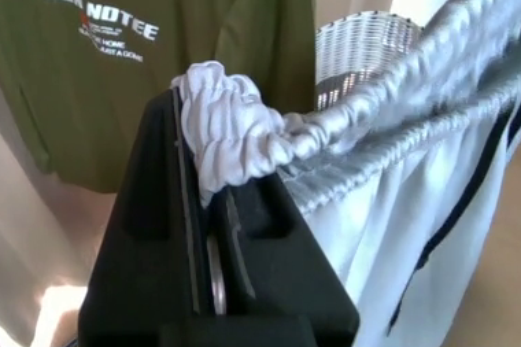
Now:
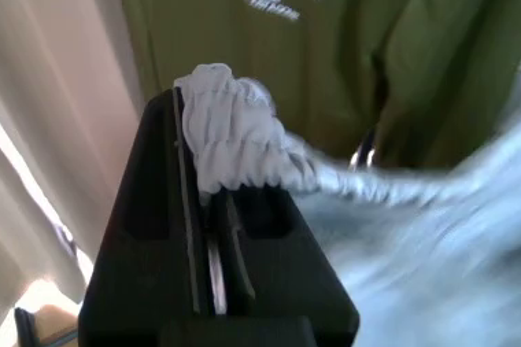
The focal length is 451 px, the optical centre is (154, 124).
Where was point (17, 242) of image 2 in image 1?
out of view
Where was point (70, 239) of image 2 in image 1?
out of view
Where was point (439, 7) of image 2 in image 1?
[242, 38]
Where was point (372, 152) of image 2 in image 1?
hidden
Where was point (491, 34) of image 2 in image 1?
[286, 55]
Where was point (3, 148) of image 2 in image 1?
out of view
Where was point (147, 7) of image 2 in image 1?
[11, 64]
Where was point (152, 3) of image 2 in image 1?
[15, 60]
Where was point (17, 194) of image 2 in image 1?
out of view
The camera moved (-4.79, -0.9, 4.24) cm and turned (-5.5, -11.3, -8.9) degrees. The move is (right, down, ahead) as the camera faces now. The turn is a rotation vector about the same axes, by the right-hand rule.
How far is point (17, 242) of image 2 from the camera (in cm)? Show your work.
Match in image 1: out of view, so can't triangulate
Depth by eye ≈ 91.0 cm
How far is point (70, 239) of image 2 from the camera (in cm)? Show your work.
Match in image 1: out of view, so can't triangulate
Depth by eye ≈ 94.7 cm
